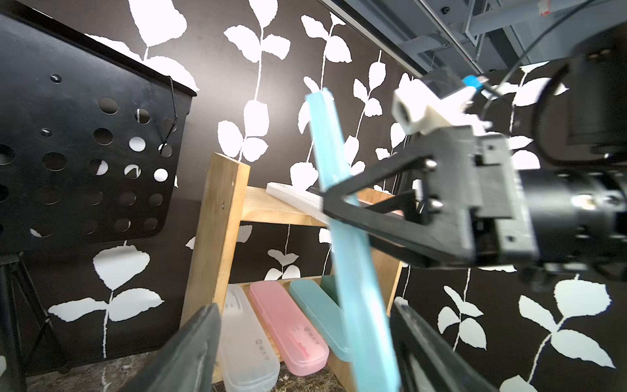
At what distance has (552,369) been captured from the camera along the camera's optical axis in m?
0.554

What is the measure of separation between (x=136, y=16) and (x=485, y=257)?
641mm

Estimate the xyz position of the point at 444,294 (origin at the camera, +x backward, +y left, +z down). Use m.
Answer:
(-0.774, -0.481, 0.345)

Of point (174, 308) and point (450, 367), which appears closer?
point (450, 367)

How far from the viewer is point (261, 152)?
2.027ft

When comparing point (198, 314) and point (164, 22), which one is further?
point (164, 22)

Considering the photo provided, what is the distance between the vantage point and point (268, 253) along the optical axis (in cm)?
69.8

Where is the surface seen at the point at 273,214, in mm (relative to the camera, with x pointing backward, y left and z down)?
(-298, 46, 30)

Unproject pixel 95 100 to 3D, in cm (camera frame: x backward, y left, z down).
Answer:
(-31.2, 30.3, -12.0)

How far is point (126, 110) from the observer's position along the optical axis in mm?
342

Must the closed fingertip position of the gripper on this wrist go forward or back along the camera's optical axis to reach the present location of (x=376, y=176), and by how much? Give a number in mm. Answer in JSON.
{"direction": "forward", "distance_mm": 45}

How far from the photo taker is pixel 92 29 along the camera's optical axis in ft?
1.321

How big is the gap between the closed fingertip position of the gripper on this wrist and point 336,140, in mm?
129

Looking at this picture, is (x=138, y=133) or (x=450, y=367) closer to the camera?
(x=450, y=367)

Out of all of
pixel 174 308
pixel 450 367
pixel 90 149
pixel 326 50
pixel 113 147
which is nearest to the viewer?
pixel 450 367

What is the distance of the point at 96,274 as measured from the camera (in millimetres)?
476

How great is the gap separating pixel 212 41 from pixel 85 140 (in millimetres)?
336

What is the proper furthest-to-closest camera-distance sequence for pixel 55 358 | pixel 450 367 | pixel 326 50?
pixel 326 50
pixel 55 358
pixel 450 367

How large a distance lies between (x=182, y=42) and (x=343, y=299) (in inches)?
22.66

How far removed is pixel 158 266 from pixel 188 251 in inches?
2.70

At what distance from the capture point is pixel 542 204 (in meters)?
0.121

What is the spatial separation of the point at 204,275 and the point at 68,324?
406 millimetres

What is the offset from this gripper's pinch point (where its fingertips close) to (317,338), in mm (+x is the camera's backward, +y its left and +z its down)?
(-276, -16, 184)

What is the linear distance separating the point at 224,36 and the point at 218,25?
22mm

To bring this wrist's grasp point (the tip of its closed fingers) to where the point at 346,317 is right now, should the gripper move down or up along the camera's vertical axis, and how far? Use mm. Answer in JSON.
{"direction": "down", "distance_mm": 29}

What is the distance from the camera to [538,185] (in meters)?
0.125

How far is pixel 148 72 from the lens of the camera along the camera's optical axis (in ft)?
1.137
